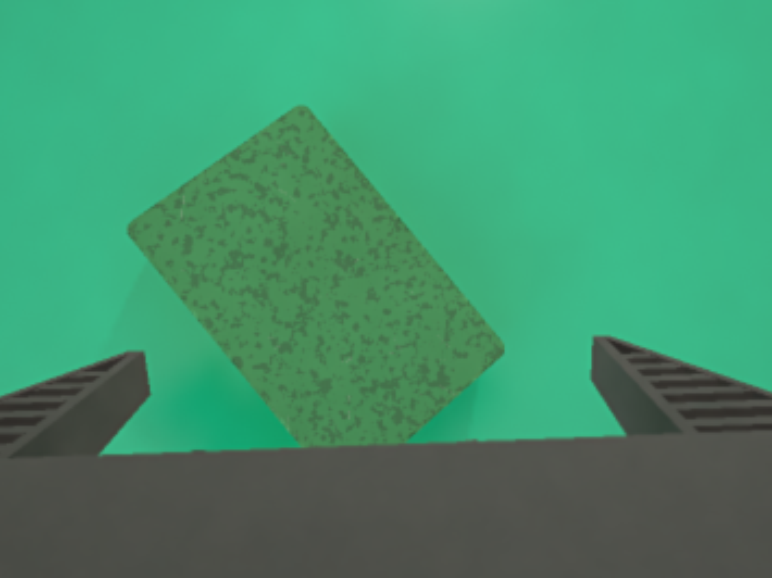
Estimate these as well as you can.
how much do we translate the arm in the plane at right angles to the fingers to target the sponge
I need it in m. Round it.
left 0.02 m / up 0.01 m
How far forward must the end effector still travel before its fingertips draw level with the sponge?
(A) 0.06 m
(B) 0.03 m
(C) 0.02 m
(D) 0.01 m
B
What translation, sideways and vertical only, points the jaws at point 401,85?
(A) right 0.01 m / down 0.07 m
(B) right 0.01 m / up 0.07 m
B
To aim at point 705,118, where should the TCP go, across and up or down?
(A) left 0.12 m / up 0.06 m
(B) left 0.12 m / down 0.06 m
(C) right 0.12 m / down 0.06 m
(D) right 0.12 m / up 0.06 m
D
How far should the end effector advance along its axis to be level with point 401,85?
(A) 0.09 m
(B) 0.04 m
A
